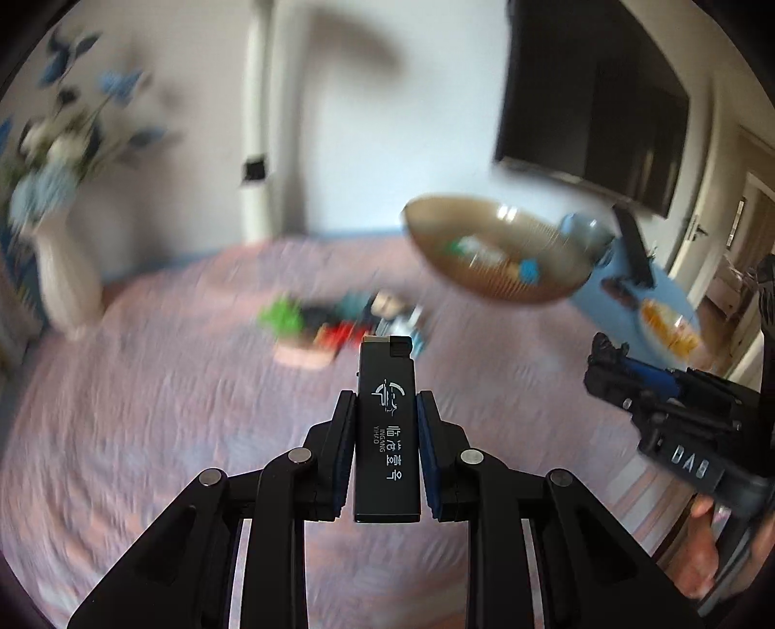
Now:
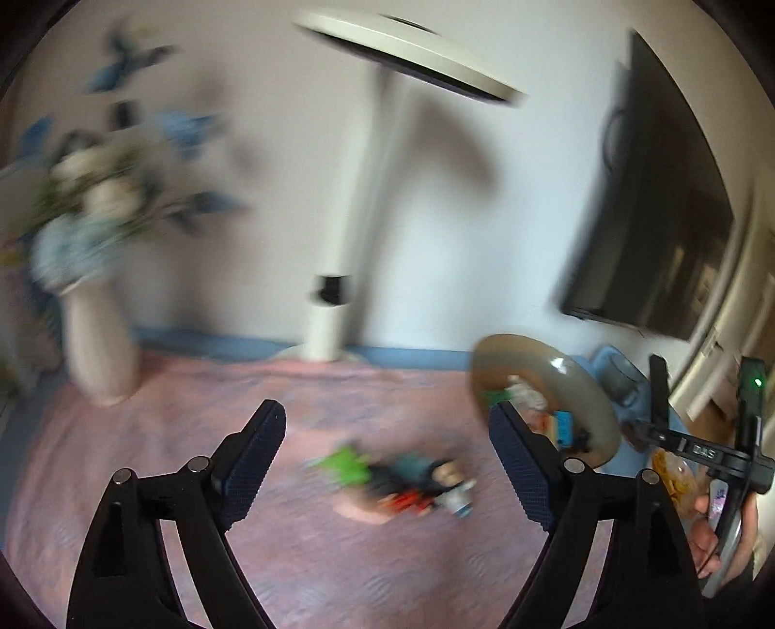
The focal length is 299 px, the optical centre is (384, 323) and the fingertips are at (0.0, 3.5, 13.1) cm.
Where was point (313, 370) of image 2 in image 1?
[251, 250]
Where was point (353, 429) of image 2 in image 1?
[290, 287]
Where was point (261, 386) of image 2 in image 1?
[206, 274]
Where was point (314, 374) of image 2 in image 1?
[252, 252]
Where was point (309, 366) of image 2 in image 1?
[247, 248]
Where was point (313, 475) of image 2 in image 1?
[251, 333]
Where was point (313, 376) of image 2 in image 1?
[251, 254]
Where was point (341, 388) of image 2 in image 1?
[278, 257]
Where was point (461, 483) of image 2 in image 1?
[405, 313]
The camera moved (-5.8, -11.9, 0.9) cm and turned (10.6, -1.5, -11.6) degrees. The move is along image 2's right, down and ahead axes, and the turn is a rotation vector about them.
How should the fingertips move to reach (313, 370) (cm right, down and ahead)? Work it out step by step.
Same point in image 1: (251, 250)
Lens distortion: too large to triangulate
Depth ≈ 36.8 cm
Right of the camera ≈ -8.9 cm
Down from the camera ≈ 6.1 cm
Offset = (right, down, depth) - fingertips = (-8.9, 6.1, 36.8) - (0.0, 3.5, 13.1) = (-8.9, 2.6, 23.7) cm
Between the fingers? no
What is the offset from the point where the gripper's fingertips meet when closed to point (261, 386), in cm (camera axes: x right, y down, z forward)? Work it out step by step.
Same point in image 1: (206, 274)
Lens distortion: too large to triangulate
Depth ≈ 33.2 cm
Right of the camera ≈ -14.7 cm
Down from the camera ≈ 7.6 cm
Offset = (right, down, depth) - fingertips = (-14.7, 7.6, 33.2) - (0.0, 3.5, 13.1) = (-14.7, 4.1, 20.1) cm
Between the fingers? no
